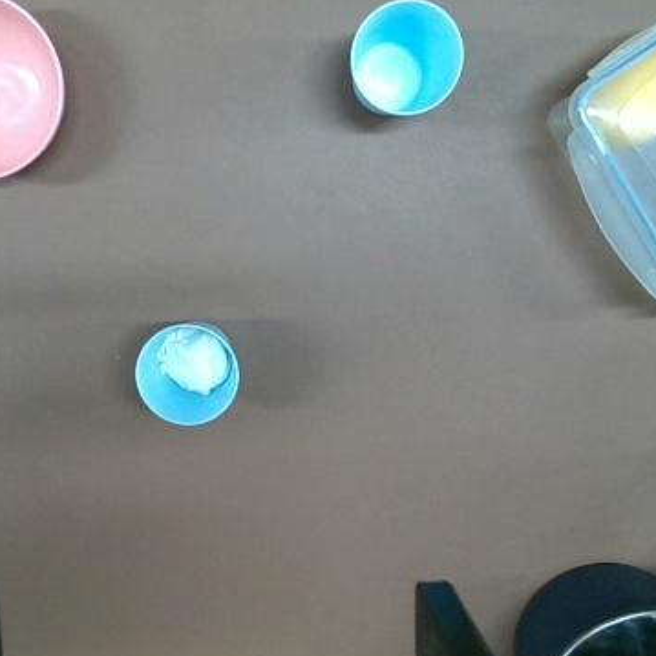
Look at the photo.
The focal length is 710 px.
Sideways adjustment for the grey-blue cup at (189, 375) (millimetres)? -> 42 millimetres to the left
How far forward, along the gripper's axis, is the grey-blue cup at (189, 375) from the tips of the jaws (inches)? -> around 17.1 inches
